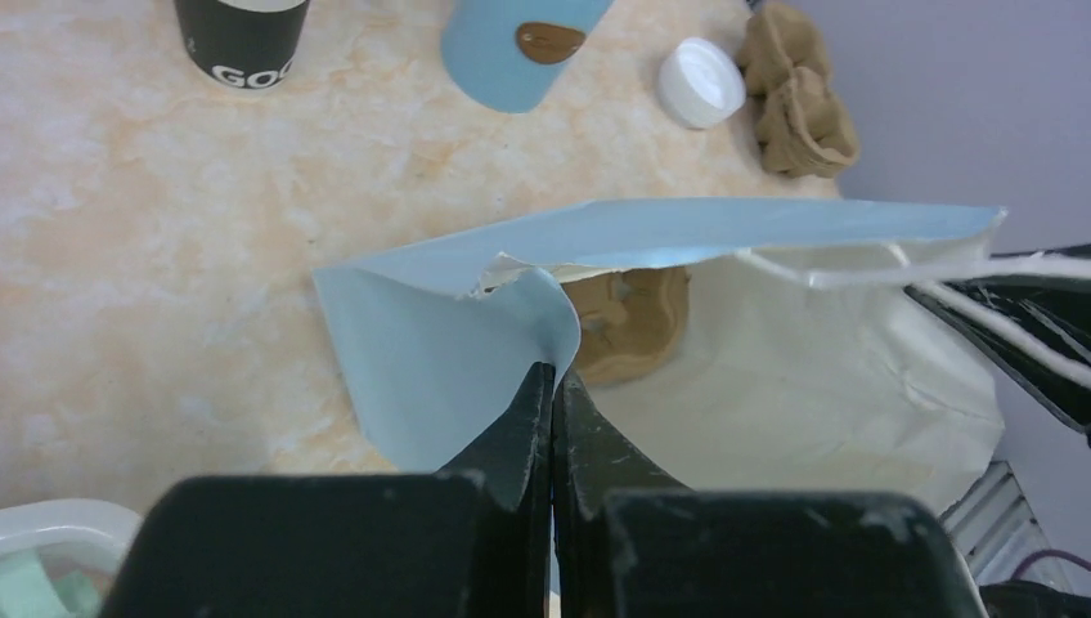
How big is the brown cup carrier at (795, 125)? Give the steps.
Physical size ≈ 11.7 cm
Edge pixels: (772, 91), (831, 177)
Size in pixels = √((831 − 772)² + (177 − 91)²) = 104 px
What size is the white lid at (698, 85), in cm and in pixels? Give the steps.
Physical size ≈ 8.7 cm
Edge pixels: (671, 54), (726, 117)
Size in pixels = √((726 − 671)² + (117 − 54)²) = 84 px
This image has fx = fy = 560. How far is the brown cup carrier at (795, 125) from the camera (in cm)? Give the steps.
Distance = focal length × physical size / size in pixels = 560 × 11.7 / 104 = 63.0 cm
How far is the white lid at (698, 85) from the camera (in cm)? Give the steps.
Distance = focal length × physical size / size in pixels = 560 × 8.7 / 84 = 58.0 cm
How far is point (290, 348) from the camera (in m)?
0.347
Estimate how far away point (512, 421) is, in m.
0.103
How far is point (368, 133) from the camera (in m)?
0.422
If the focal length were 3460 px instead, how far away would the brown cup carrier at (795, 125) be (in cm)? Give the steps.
Distance = focal length × physical size / size in pixels = 3460 × 11.7 / 104 = 389.2 cm
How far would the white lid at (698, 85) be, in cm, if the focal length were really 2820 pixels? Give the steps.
Distance = focal length × physical size / size in pixels = 2820 × 8.7 / 84 = 292.1 cm
